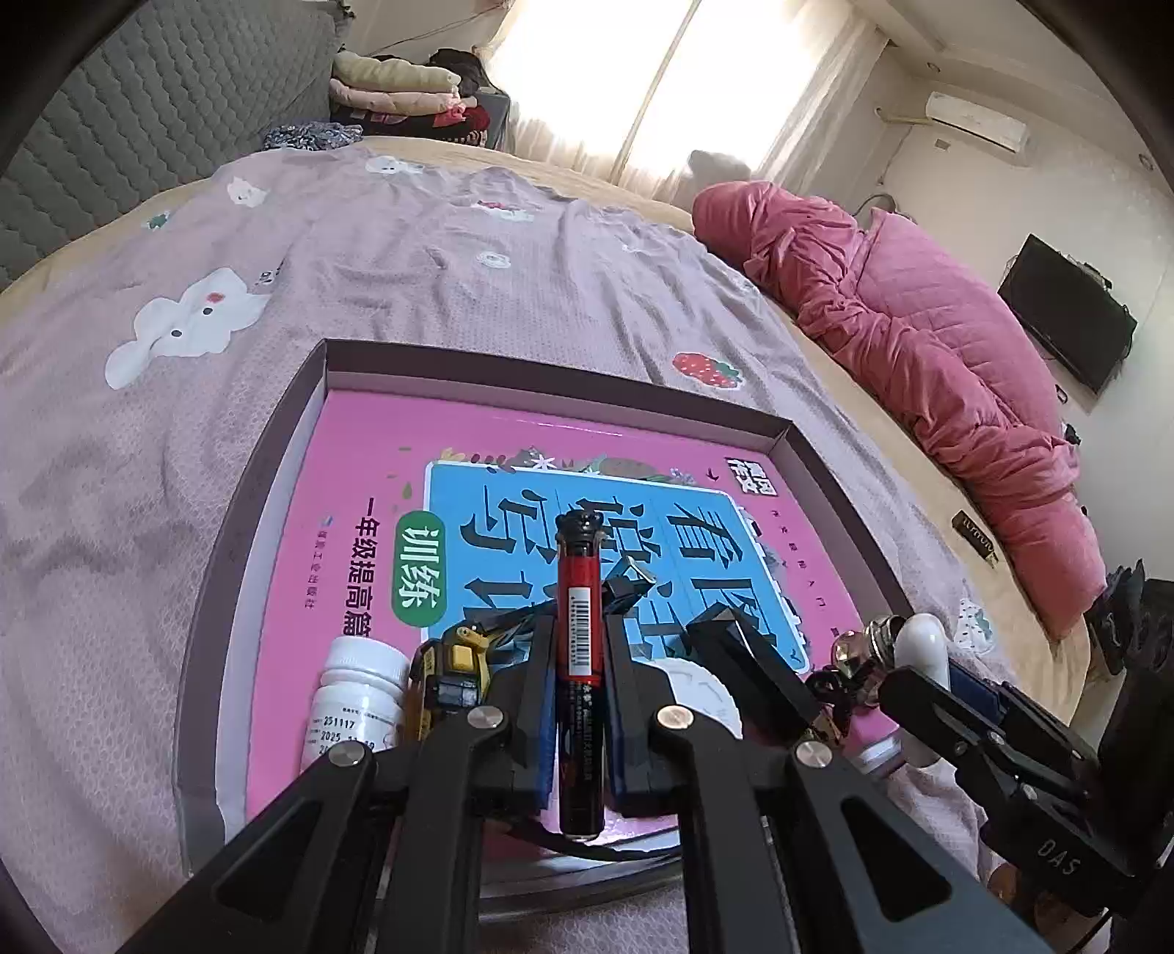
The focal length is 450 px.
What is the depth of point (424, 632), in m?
0.142
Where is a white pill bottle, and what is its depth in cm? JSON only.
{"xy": [356, 704], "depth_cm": 9.6}
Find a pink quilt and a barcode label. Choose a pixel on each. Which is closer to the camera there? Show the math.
Pink quilt: at (910, 352), depth ≈ 57.7 cm
Barcode label: at (577, 594), depth ≈ 10.6 cm
Comparison: 10.6 < 57.7
Closer to the camera: barcode label
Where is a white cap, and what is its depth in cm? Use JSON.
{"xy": [360, 654], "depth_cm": 10.6}
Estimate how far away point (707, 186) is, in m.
2.219
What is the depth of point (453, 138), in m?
1.226
